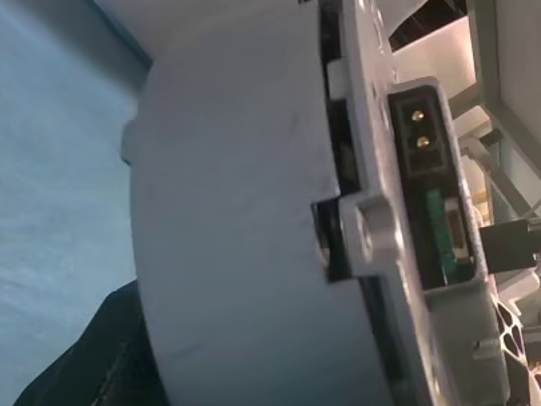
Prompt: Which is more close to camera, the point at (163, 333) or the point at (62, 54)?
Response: point at (163, 333)

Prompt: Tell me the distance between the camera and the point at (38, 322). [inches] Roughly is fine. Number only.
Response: 9

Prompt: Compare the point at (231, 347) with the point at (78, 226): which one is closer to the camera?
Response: point at (231, 347)

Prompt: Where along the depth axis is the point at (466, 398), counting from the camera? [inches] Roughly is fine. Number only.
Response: 3

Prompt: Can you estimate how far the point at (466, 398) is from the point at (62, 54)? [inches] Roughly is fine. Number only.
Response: 17

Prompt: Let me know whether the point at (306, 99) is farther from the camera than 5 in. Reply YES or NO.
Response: NO

